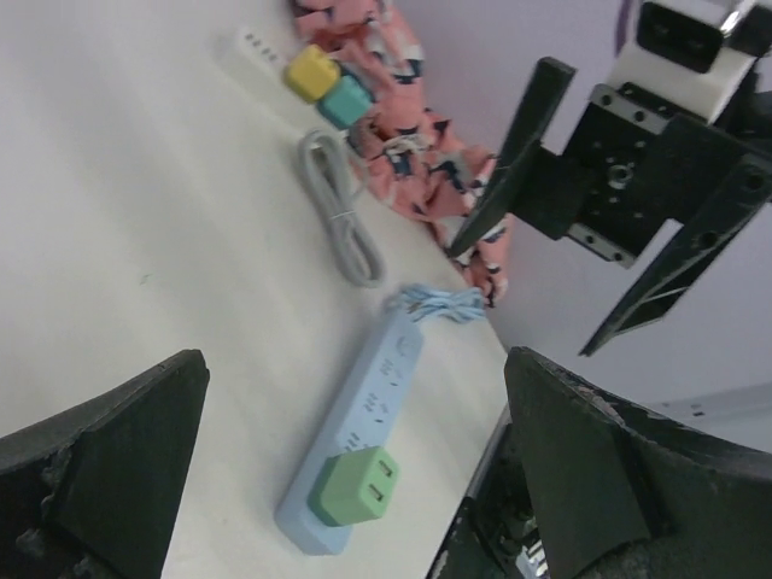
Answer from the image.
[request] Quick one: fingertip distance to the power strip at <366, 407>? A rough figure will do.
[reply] About 26 cm.
